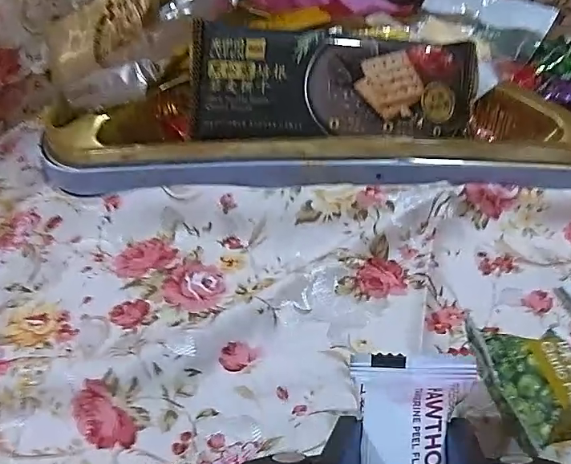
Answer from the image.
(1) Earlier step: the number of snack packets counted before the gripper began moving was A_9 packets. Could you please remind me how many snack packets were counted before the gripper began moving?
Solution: The count before the gripper began moving was A_9 packets.
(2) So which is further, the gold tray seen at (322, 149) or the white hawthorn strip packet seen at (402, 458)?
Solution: gold tray
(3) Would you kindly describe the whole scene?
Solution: A table is covered with a white cloth printed with pink, red and yellow flowers. At the back, a gold-coloured tray holds various wrapped snacks, including a dark pack with crackers pictured on it. Near the front, a white packet sits at the gripper's jaws, with a green and yellow packet to its right.
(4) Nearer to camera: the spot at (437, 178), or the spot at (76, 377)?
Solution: spot at (76, 377)
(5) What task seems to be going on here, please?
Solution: Picking up or moving packaged snacks
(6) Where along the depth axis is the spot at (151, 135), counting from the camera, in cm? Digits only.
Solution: 28.3
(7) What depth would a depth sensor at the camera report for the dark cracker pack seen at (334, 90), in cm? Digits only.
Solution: 27.1
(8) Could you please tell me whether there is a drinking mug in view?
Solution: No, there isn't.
